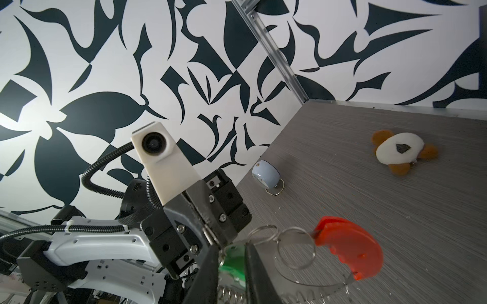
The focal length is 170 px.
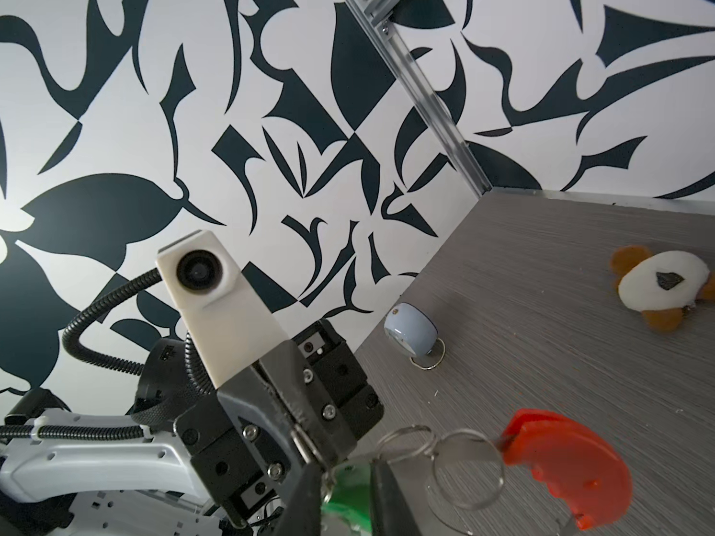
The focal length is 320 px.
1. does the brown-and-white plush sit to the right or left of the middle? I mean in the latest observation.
right
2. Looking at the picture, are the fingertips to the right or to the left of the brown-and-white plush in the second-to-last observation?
left
